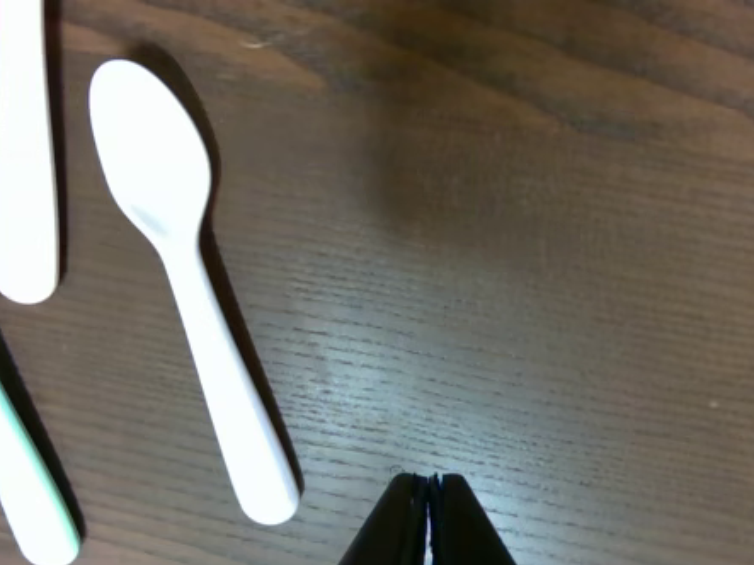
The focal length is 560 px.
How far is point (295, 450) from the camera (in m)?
0.200
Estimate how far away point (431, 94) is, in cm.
17.2
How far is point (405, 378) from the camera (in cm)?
19.3
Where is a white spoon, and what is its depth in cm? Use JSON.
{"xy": [154, 159], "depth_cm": 17.0}
